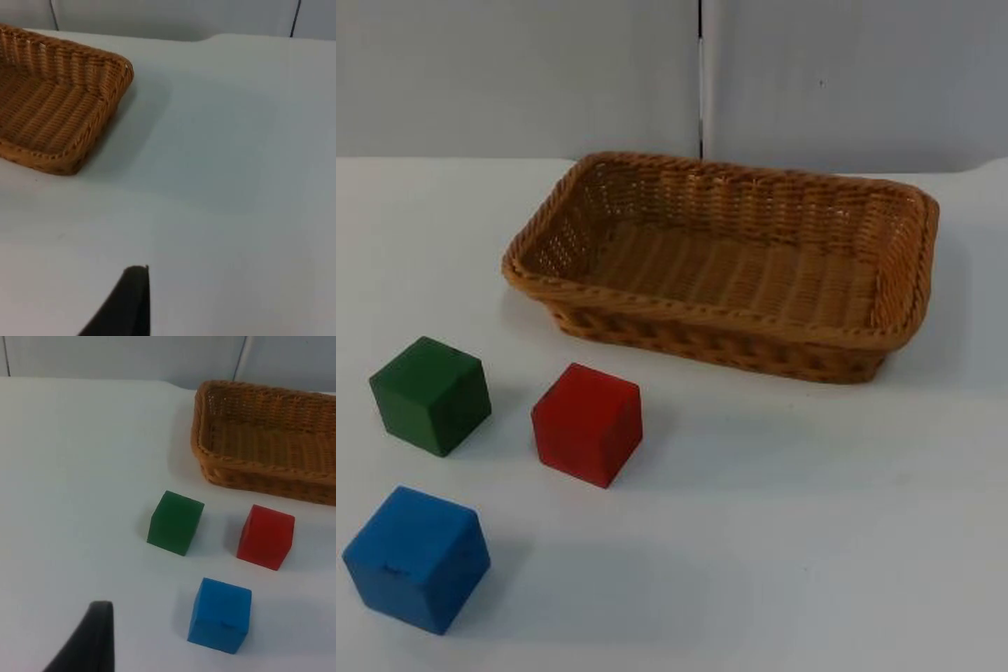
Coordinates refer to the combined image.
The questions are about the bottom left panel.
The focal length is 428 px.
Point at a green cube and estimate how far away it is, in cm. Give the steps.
Location: (176, 523)
Opposite edges: (164, 548), (183, 496)
Span in the image = sqrt((183 - 164)**2 + (548 - 496)**2) = 55 px
Actual span ~ 6.7 cm
Distance = focal length * actual span / span in the image = 428 * 6.7 / 55 = 52.1 cm
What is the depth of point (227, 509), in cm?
57.1
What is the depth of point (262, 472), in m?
0.535
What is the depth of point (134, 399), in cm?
72.7
